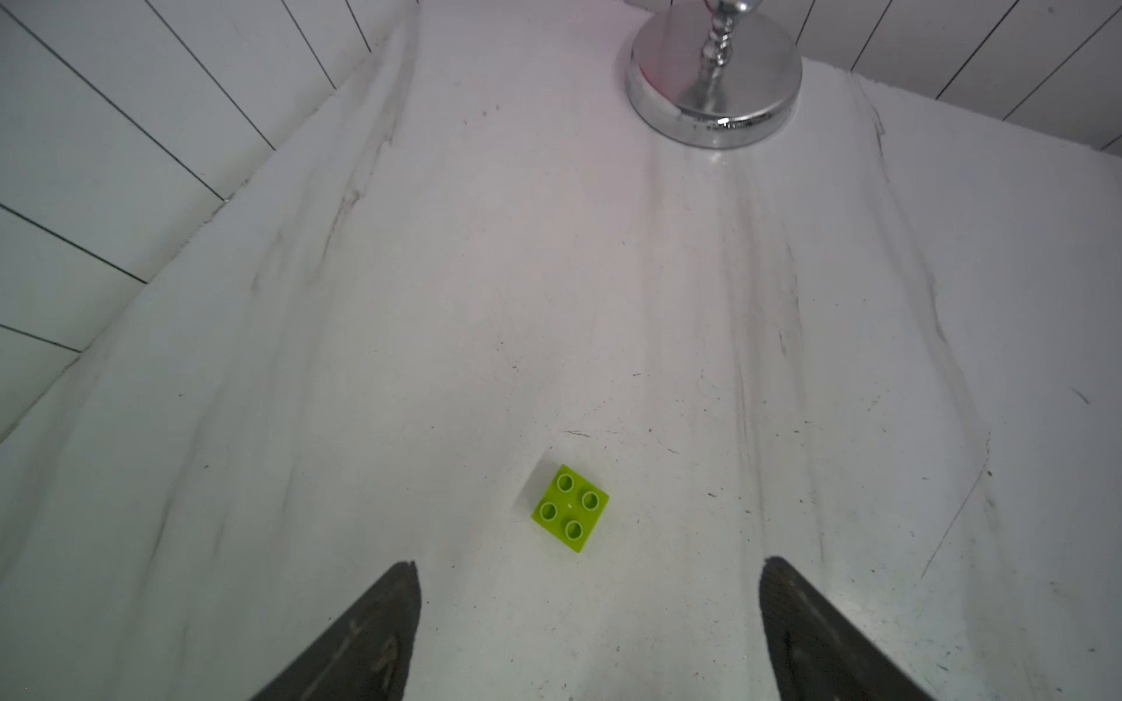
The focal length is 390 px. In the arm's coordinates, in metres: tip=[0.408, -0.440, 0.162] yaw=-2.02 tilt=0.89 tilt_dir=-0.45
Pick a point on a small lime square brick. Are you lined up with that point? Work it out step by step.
Small lime square brick: at (570, 507)
Going straight down, the gripper lands at: (583, 555)
Gap right in the image ≈ -0.007 m
Gap up in the image ≈ 0.022 m
Image right, in the arm's axes = (cos(yaw), sin(yaw)) = (cos(-2.02), sin(-2.02)) = (-0.434, -0.901)
Image up, in the arm's axes = (-sin(yaw), cos(yaw)) = (0.901, -0.434)
Move = gap right × image right + gap up × image up = -0.007 × (-0.434, -0.901) + 0.022 × (0.901, -0.434) = (0.023, -0.003) m
Goal = tip + move = (0.408, -0.440) + (0.023, -0.003) = (0.431, -0.443) m
Distance to move = √(0.023² + (-0.003)²) = 0.023 m
Lined up (within 0.02 m)? 0.023 ≥ 0.02, so no
